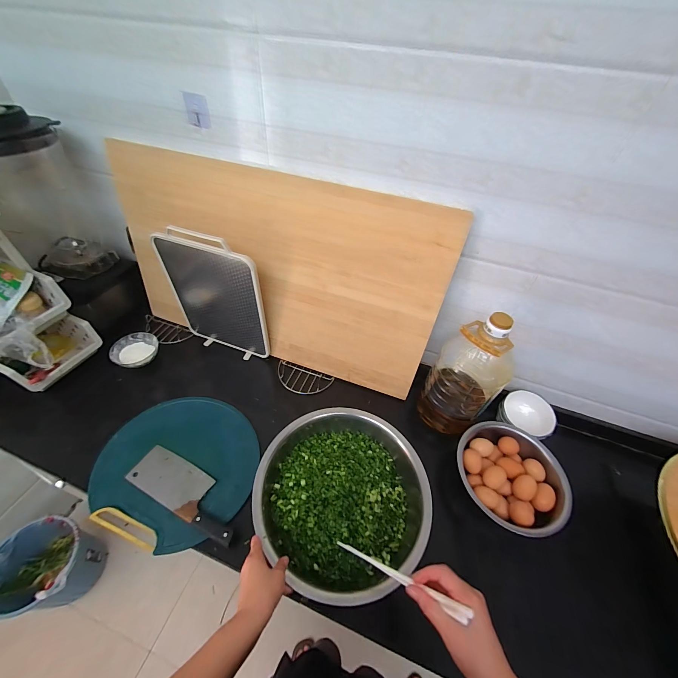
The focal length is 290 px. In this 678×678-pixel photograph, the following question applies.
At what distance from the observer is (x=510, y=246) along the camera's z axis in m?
0.58

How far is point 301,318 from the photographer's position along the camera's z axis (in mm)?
789

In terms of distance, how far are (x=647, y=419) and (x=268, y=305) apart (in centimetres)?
104.7

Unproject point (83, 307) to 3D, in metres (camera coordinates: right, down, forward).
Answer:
(-0.721, -0.090, 0.819)

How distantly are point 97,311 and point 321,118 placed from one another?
0.82m

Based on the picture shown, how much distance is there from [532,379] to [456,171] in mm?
574

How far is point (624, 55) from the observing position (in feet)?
1.22

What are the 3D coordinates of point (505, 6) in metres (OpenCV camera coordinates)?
(0.217, -0.434, 0.379)

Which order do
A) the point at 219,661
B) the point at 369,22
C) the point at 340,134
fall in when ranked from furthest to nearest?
the point at 340,134 → the point at 369,22 → the point at 219,661

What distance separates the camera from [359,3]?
429 mm

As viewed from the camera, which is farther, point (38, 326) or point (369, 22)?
point (38, 326)

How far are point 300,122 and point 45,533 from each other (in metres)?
1.53

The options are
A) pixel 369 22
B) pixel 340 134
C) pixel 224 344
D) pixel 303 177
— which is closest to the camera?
pixel 369 22

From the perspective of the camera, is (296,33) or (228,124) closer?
(296,33)

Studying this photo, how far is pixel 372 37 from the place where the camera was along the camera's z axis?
0.44m

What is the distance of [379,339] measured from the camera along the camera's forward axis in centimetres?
75.9

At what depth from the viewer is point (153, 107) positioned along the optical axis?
2.098 ft

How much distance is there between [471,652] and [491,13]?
0.79 meters

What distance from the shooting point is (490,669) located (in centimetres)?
31.5

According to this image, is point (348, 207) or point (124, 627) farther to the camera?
point (124, 627)

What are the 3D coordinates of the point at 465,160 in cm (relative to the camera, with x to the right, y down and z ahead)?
(21.6, -30.6, 49.7)

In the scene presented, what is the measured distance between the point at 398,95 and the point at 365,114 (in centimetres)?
6.0

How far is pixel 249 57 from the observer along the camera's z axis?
0.52 m
